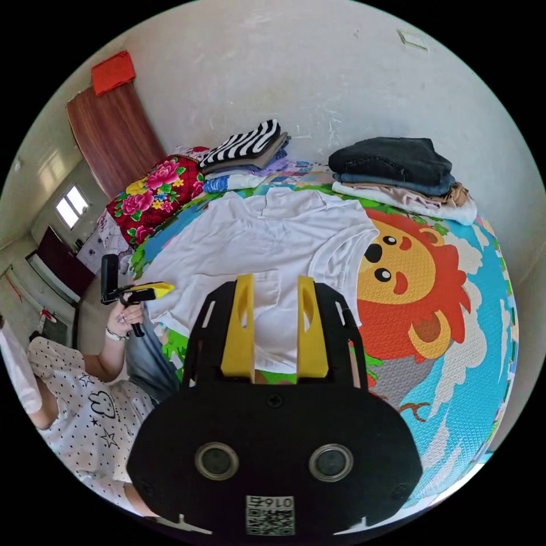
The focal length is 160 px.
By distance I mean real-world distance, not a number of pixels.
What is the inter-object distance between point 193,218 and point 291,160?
79.4 cm

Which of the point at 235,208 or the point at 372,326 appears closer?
the point at 372,326

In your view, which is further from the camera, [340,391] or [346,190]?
[346,190]

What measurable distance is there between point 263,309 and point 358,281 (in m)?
0.221

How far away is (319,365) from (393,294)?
1.041ft

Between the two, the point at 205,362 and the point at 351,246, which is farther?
the point at 351,246

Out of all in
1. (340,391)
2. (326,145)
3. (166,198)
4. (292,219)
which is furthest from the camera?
(166,198)

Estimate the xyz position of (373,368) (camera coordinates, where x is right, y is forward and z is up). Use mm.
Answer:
(167, 215, -155)

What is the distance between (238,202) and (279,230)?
37.0 centimetres

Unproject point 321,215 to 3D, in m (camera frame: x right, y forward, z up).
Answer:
(0.145, 0.480, 0.198)

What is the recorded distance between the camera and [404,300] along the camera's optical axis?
266 millimetres

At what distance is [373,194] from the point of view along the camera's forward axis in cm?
49.1

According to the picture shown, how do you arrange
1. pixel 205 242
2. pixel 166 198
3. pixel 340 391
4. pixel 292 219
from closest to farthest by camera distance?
pixel 340 391 → pixel 292 219 → pixel 205 242 → pixel 166 198

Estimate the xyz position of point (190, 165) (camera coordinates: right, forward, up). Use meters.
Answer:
(-0.704, 1.024, 0.929)

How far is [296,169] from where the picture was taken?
3.045ft

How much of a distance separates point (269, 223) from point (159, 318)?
18.79 inches

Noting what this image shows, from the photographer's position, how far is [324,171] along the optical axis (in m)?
0.812

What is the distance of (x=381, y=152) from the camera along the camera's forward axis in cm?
40.7

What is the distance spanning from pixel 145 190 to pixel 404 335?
67.60 inches

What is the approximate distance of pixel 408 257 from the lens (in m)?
0.322

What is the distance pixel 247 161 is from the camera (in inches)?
29.63

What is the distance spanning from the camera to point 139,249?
83.2 centimetres

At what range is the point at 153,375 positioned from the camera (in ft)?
1.786
